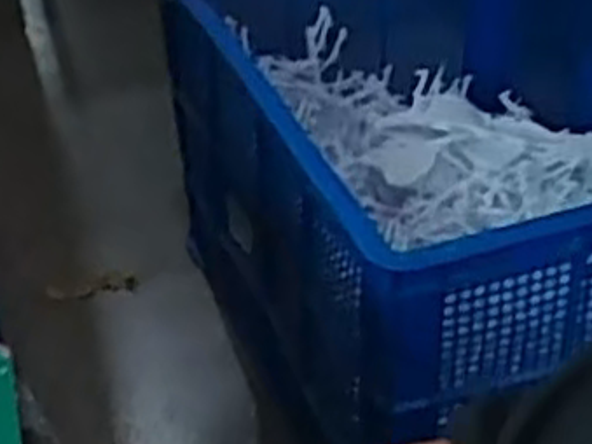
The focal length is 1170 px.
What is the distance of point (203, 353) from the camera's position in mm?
1672

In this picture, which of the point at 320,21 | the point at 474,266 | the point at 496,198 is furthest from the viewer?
the point at 320,21

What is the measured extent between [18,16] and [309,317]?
1.789 meters

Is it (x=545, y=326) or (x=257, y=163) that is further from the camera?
(x=257, y=163)

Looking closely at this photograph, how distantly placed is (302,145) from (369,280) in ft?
0.606

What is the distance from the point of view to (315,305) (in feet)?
4.131

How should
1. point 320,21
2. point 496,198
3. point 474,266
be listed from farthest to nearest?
point 320,21 → point 496,198 → point 474,266

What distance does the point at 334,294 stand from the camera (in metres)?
1.192

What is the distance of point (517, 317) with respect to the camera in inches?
45.37

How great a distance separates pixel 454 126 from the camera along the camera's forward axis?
1504 mm

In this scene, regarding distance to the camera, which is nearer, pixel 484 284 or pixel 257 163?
pixel 484 284

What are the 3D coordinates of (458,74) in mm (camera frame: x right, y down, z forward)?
(247, -226, 1866)

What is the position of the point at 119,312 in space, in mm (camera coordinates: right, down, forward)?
(-261, 133, 1717)

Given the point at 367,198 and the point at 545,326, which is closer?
the point at 545,326

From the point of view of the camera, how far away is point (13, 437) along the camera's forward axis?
1.765ft

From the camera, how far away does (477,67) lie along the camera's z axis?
190.2 cm

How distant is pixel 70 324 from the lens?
1.651 metres

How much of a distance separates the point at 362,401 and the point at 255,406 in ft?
1.272

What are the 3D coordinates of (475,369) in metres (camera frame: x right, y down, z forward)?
(0.174, 0.145, 1.164)

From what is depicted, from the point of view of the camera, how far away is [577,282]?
1.154 m

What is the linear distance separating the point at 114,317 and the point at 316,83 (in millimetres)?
445

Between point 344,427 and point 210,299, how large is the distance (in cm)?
53.9

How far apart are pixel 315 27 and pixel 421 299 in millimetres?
656
